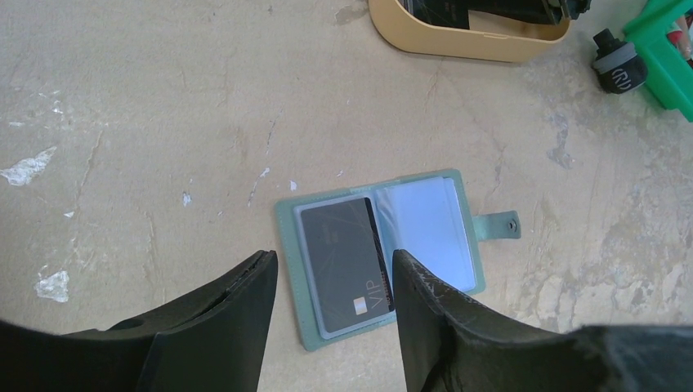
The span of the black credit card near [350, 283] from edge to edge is 0.053 m.
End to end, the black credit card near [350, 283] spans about 0.085 m.
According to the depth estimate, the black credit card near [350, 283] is 0.247 m from the camera.
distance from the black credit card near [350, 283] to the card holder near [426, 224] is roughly 0.077 m
